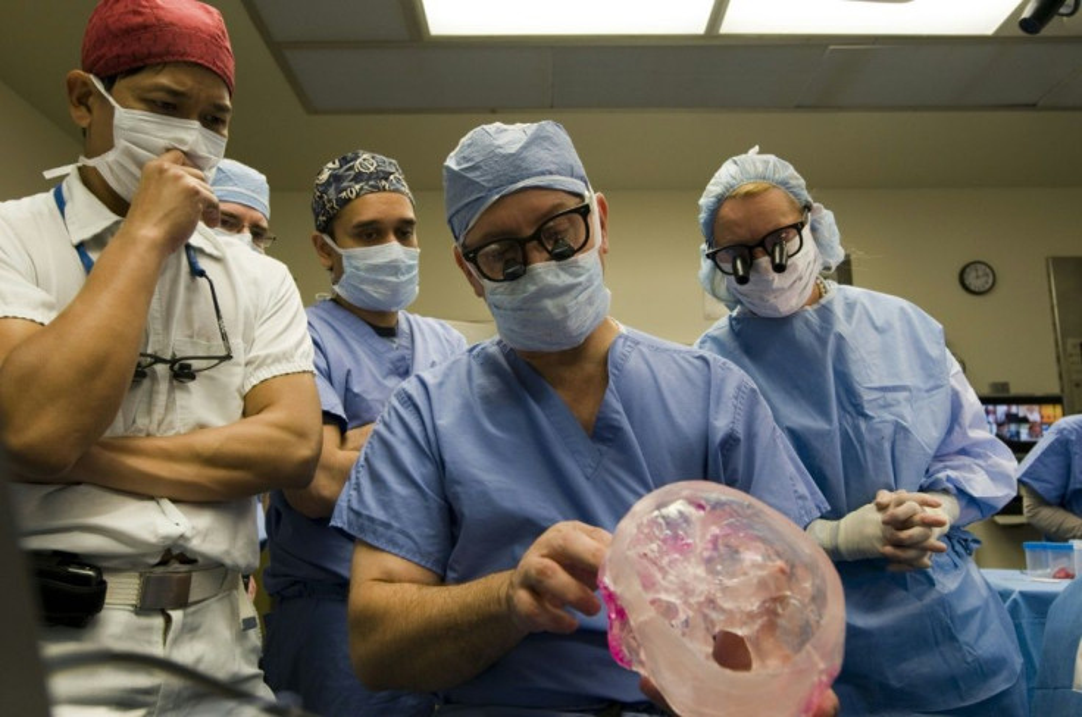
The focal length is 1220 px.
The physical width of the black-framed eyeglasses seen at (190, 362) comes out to 0.12 m.
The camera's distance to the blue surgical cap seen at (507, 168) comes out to 1.44 m.
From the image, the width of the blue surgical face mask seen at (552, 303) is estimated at 0.14 m.
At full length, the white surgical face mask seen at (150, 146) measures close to 0.18 m.
